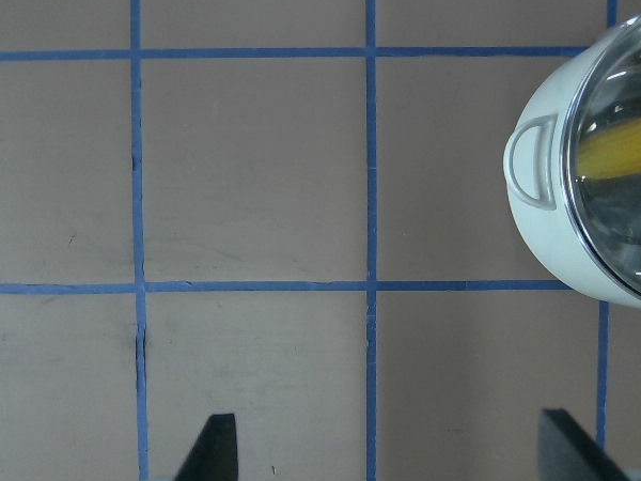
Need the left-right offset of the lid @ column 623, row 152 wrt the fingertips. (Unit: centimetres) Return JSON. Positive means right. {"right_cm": 22.3}
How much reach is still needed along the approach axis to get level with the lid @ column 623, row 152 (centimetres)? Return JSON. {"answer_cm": 26.9}
